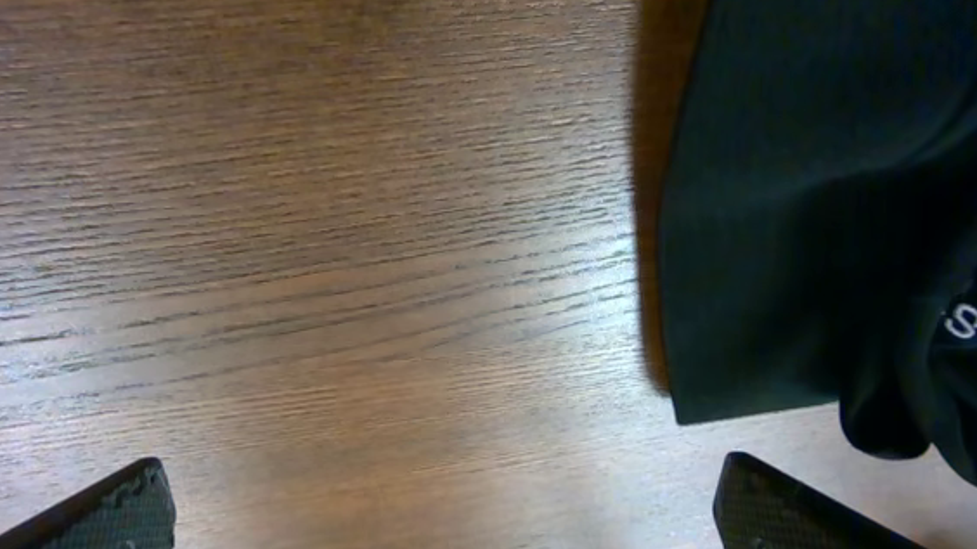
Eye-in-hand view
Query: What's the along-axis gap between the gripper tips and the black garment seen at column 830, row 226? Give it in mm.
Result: About 74 mm along the axis.
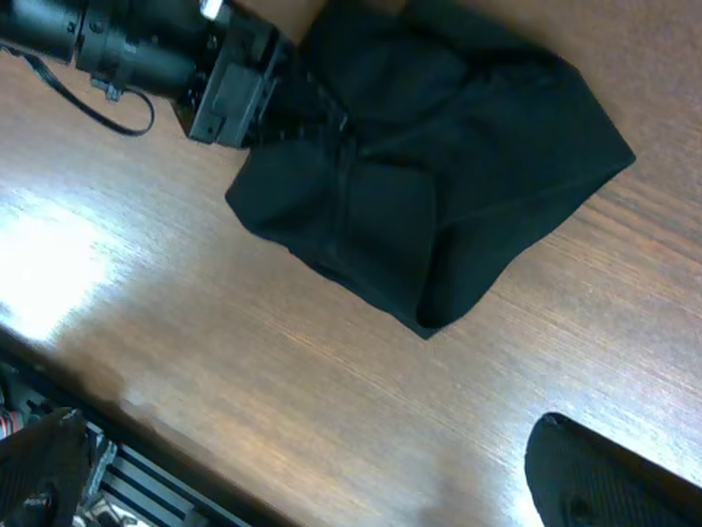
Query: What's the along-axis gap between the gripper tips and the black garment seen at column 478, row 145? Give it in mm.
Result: About 239 mm along the axis.
